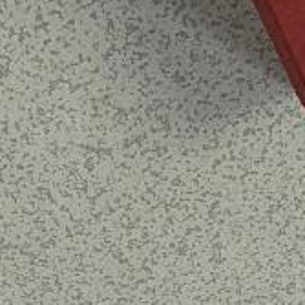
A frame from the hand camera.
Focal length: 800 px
What's the depth of the spot at 161,238 in this frame (cm)? Digits only.
26.2
What's the depth of the spot at 37,117 in this frame (cm)? Digits only.
22.9
What's the depth of the spot at 269,86 in this frame (cm)? Digits only.
23.6
What's the depth of the spot at 83,241 in this frame (cm)? Digits only.
25.8
